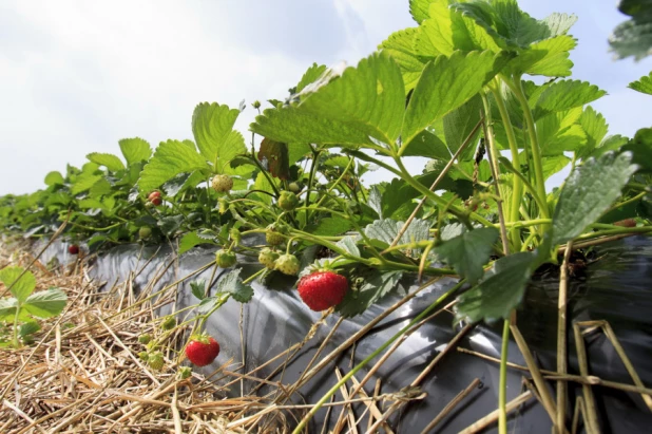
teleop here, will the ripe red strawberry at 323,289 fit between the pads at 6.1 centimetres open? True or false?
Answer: True.
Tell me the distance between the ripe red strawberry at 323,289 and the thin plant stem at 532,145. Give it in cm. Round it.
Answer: 17 centimetres.
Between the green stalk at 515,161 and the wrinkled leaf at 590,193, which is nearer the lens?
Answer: The wrinkled leaf.
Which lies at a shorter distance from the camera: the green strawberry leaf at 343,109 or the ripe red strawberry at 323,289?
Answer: The green strawberry leaf.
